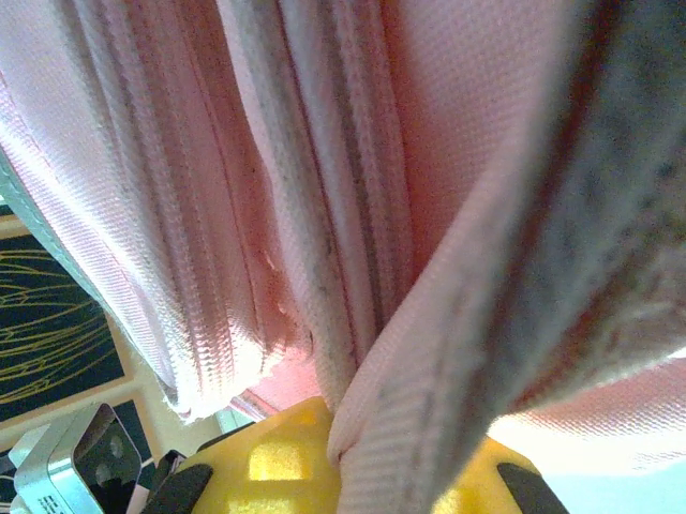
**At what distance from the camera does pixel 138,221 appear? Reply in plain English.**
From the viewpoint of this photo, pixel 138,221 is 0.079 meters away.

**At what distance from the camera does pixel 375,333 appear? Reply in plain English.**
From the viewpoint of this photo, pixel 375,333 is 0.082 meters away.

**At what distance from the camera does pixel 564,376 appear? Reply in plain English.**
From the viewpoint of this photo, pixel 564,376 is 0.062 meters away.

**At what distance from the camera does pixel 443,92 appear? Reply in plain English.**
From the viewpoint of this photo, pixel 443,92 is 0.066 meters away.

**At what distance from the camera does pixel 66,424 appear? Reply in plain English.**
From the viewpoint of this photo, pixel 66,424 is 0.187 meters away.

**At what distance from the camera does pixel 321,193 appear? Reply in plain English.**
From the viewpoint of this photo, pixel 321,193 is 0.074 meters away.

